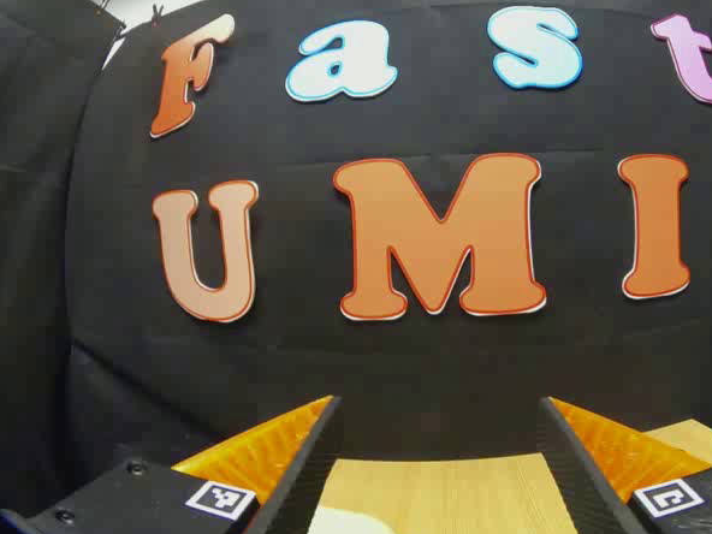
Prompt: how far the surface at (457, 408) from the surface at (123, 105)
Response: 912 millimeters.

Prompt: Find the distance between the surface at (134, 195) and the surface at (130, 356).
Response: 356 millimeters.

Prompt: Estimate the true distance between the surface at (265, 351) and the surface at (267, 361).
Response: 18 millimeters.

